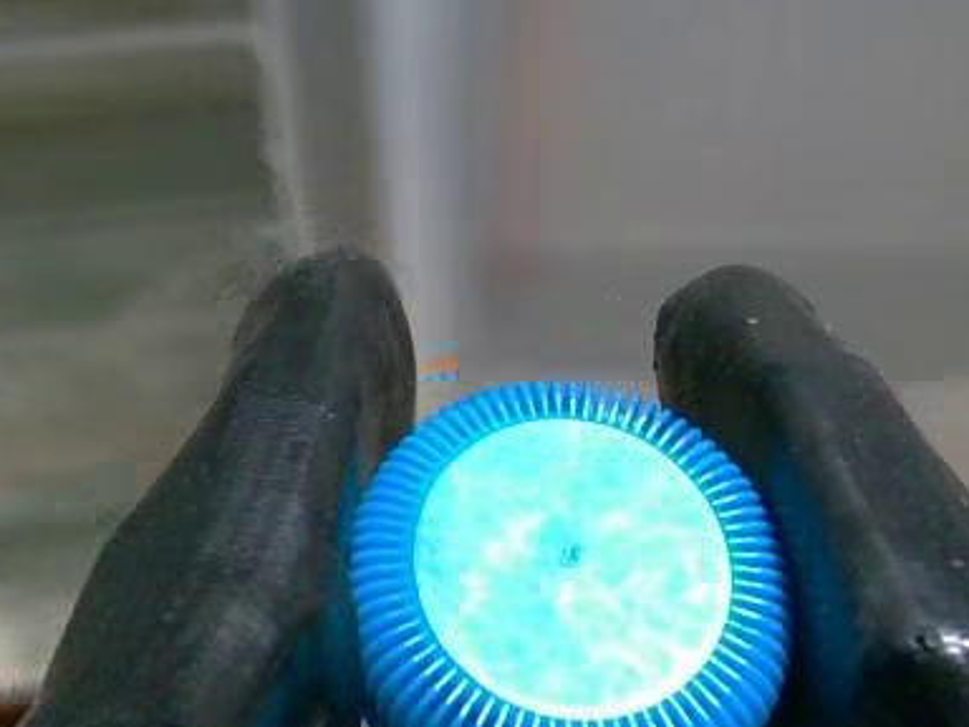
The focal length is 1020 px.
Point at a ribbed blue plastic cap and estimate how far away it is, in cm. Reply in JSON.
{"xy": [569, 581], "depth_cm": 6.8}
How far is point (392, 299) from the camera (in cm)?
9.5
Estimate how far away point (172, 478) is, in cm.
6.7
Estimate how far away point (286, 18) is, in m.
0.32
